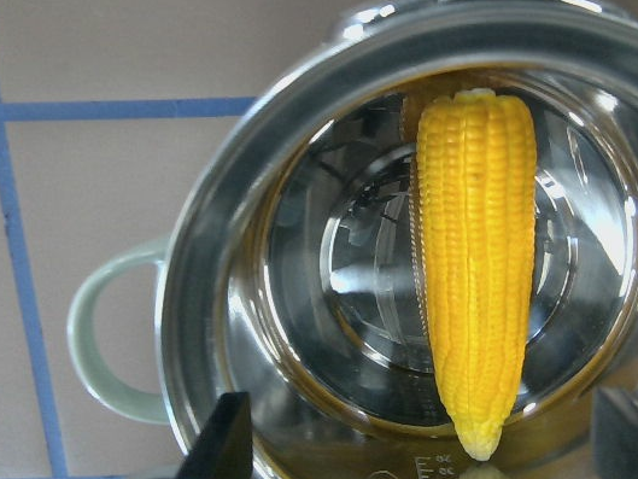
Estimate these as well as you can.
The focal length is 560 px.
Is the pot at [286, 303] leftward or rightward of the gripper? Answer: left
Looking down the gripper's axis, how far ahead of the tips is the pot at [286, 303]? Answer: 4.2 inches
